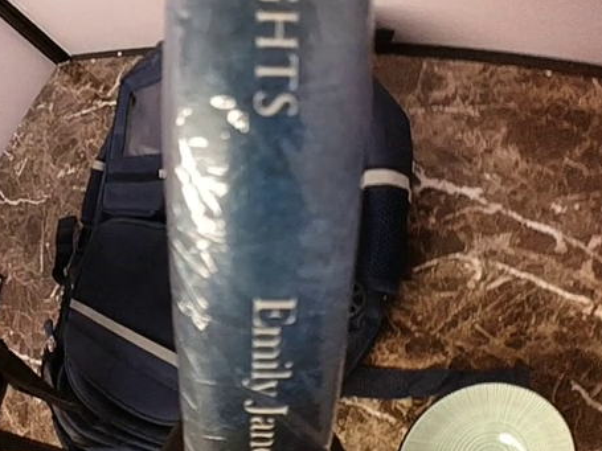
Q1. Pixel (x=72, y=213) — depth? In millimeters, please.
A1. Roughly 580 millimeters.

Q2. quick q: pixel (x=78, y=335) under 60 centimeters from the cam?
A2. Yes.

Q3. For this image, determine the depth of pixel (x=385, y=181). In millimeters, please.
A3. The camera is 323 millimeters from pixel (x=385, y=181).

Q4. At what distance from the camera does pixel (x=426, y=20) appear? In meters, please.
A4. Roughly 0.437 meters from the viewpoint.

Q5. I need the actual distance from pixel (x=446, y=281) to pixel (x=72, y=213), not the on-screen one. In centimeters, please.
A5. My estimate is 49.8 centimeters.

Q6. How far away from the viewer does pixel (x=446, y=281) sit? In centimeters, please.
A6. Somewhere near 34.7 centimeters.

